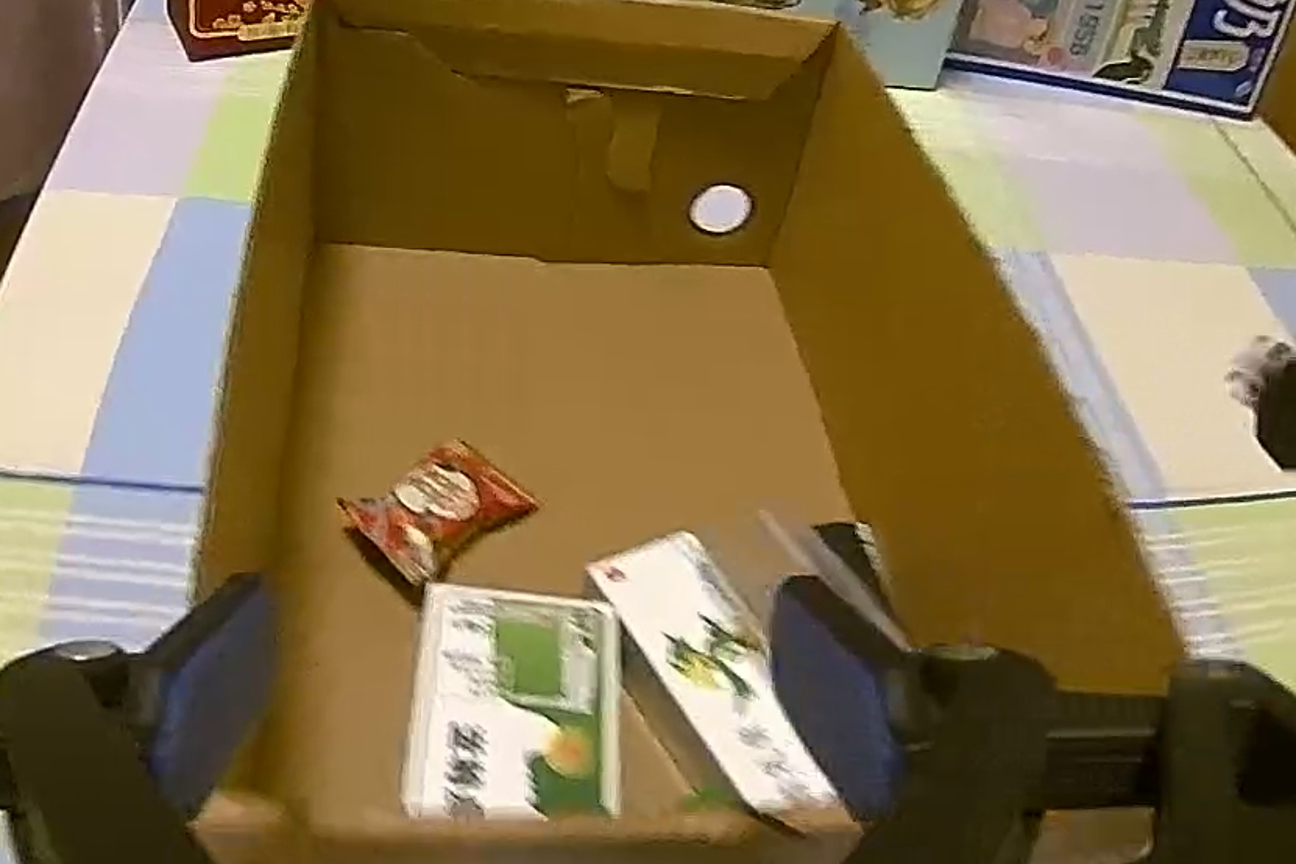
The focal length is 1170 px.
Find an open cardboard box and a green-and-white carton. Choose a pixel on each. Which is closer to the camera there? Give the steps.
Open cardboard box: pixel (952, 323), depth ≈ 35.2 cm
Green-and-white carton: pixel (513, 704), depth ≈ 30.8 cm
Depths: 30.8 < 35.2
Answer: green-and-white carton
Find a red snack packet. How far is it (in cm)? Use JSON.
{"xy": [437, 504], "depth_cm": 37.9}
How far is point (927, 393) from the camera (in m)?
0.36
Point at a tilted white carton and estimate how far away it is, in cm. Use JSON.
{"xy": [707, 674], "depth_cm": 32.9}
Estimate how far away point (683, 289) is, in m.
0.51
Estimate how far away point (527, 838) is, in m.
0.18
